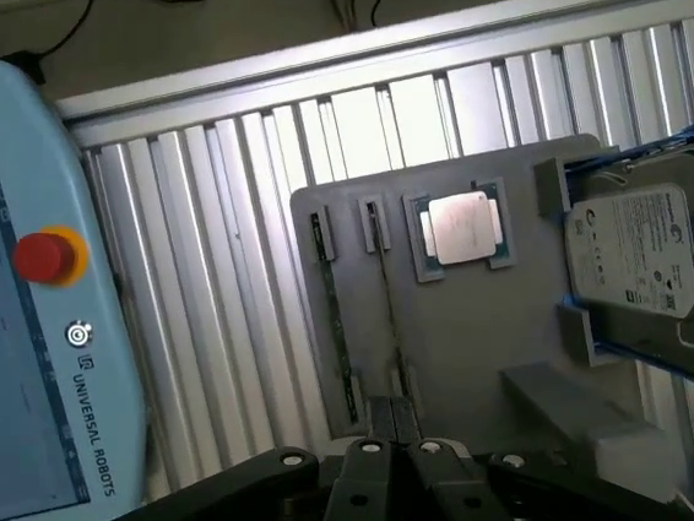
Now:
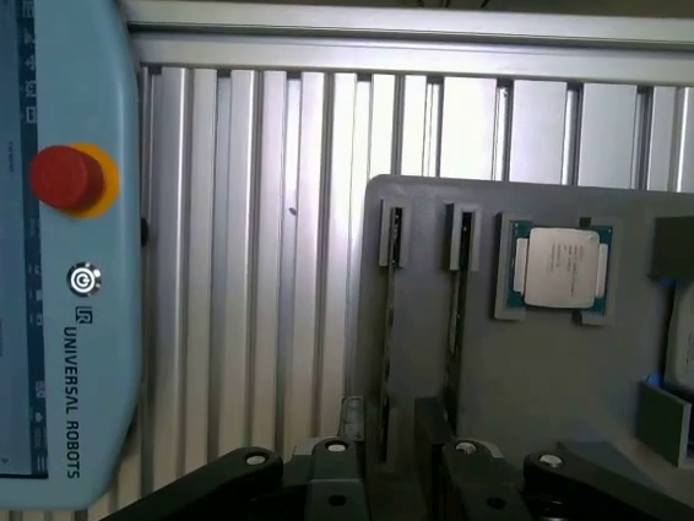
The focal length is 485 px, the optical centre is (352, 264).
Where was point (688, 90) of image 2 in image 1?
[534, 54]
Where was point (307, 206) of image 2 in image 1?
[247, 229]
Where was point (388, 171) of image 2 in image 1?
[304, 183]
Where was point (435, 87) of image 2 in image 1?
[327, 104]
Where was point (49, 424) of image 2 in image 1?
[81, 457]
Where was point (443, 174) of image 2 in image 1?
[349, 175]
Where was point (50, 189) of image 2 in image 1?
[33, 269]
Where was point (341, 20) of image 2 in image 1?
[235, 71]
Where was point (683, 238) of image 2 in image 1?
[550, 178]
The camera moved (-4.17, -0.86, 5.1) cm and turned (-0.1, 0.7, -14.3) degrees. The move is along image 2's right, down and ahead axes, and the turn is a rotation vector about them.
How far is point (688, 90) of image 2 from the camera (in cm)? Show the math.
In image 1: (534, 54)
Lens distortion: small
Without the rotation = (534, 54) rotated by (0.1, -0.7, 14.3) degrees = (573, 105)
Shift in x = 573 - 688 = -115 px
Pixels from centre = 573 - 352 = 221 px
Depth = (focal length · move right - pixels from centre · move ahead) / shift = (485 · (-4.17) - 221 · 5.1) / (-115) = (-2022.45 - 1127.1) / (-115) = -3149.55 / (-115) = 27.4 cm
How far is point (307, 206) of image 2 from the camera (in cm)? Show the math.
In image 1: (247, 229)
Lens distortion: small
Without the rotation = (247, 229) rotated by (0.1, -0.7, 14.3) degrees = (253, 202)
Shift in x = 253 - 307 = -54 px
Pixels from centre = 253 - 352 = -99 px
Depth = (focal length · move right - pixels from centre · move ahead) / shift = (485 · (-4.17) - (-99) · 5.1) / (-54) = (-2022.45 - (-504.9)) / (-54) = -1517.55 / (-54) = 28.1 cm
